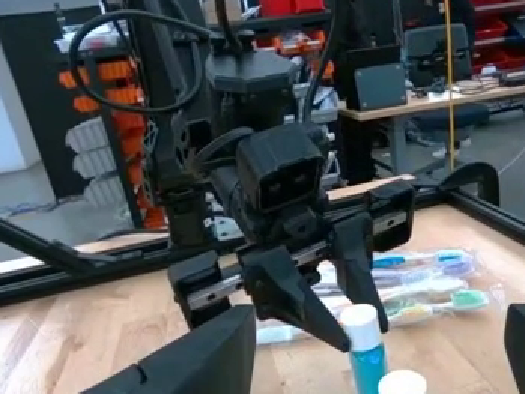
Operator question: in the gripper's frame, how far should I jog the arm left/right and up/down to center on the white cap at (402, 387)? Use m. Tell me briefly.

Go 0.023 m to the right and 0.087 m down.

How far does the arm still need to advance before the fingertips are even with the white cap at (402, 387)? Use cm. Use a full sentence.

The remaining forward travel before the fingers are even with the white cap at (402, 387) is 9.2 cm.

